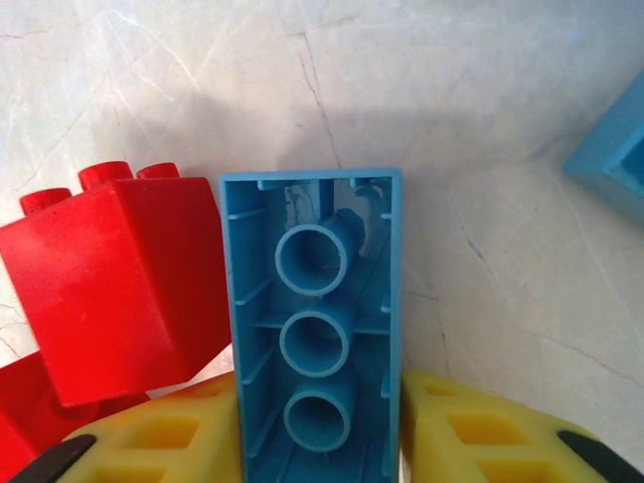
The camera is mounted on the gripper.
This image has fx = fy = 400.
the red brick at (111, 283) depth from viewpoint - 2.8 in
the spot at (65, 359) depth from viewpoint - 3.1 in
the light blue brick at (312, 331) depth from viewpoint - 3.2 in
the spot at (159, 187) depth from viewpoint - 3.1 in
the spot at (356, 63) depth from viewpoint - 3.3 in
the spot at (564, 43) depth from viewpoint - 2.9 in
